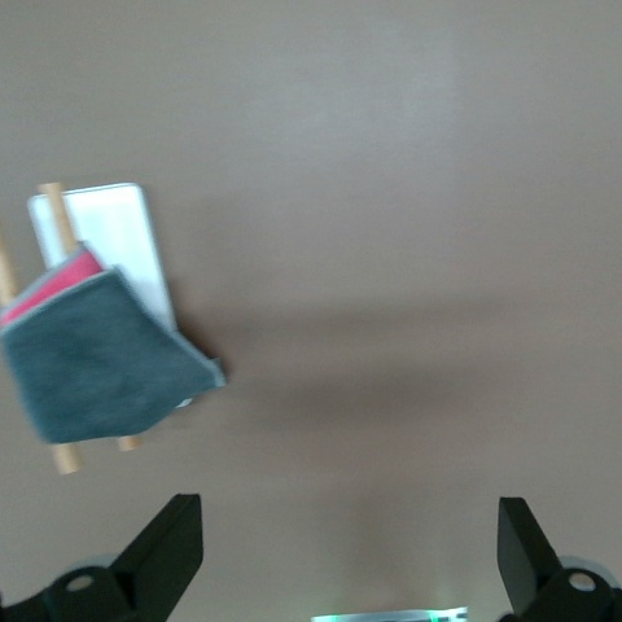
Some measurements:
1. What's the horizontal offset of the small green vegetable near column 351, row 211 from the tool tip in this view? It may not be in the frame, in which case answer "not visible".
not visible
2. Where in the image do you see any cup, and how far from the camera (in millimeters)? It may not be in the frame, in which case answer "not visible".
not visible
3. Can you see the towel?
yes
